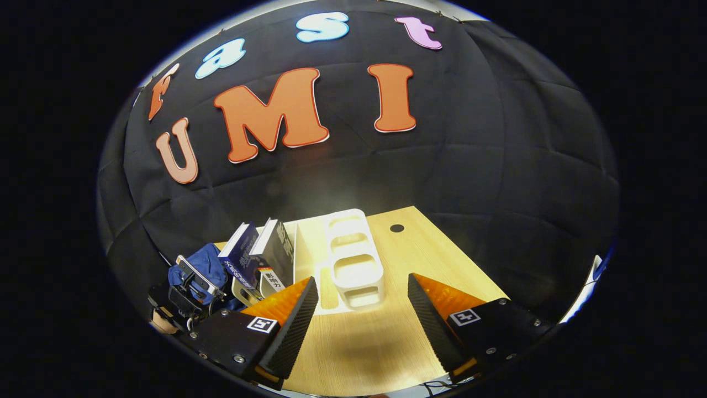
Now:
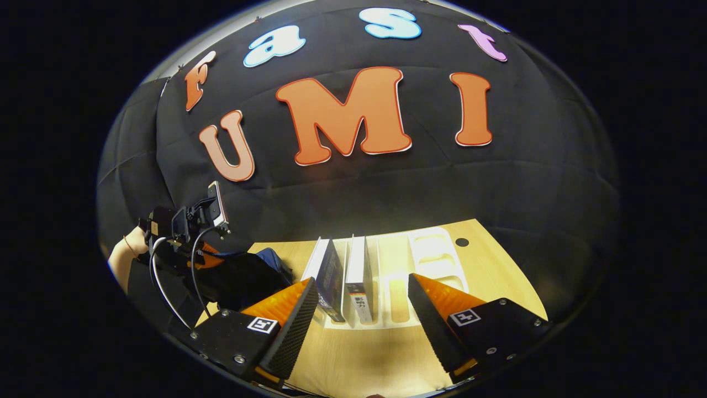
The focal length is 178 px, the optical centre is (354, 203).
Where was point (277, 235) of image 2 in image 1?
[224, 234]
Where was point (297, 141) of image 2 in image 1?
[229, 142]
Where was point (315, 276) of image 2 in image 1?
[227, 255]
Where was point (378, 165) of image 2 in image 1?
[301, 157]
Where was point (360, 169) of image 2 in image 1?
[285, 162]
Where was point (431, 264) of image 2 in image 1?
[349, 246]
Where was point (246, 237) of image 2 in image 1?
[198, 238]
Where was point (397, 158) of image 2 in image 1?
[319, 149]
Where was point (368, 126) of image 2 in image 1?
[288, 122]
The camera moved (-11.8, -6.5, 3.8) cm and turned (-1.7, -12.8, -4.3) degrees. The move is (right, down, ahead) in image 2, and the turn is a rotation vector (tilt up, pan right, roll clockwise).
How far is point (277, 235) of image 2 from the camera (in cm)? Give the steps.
In image 1: (224, 234)
Lens distortion: too large to triangulate
Estimated depth ~ 77.6 cm
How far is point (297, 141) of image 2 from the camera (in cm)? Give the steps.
In image 1: (229, 142)
Lens distortion: too large to triangulate
Estimated depth ~ 50.6 cm
